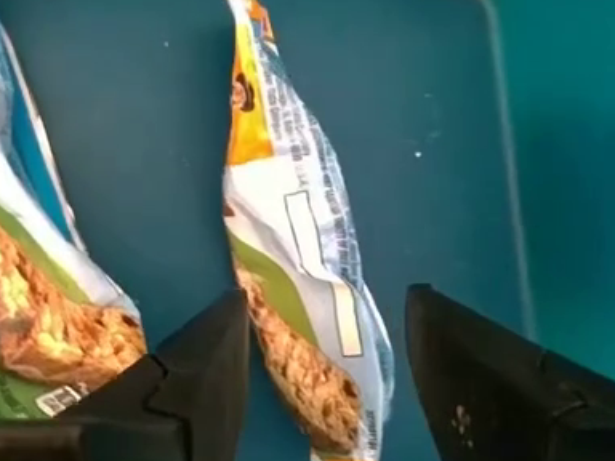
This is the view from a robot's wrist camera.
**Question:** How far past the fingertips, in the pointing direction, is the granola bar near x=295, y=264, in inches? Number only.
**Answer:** 0.6

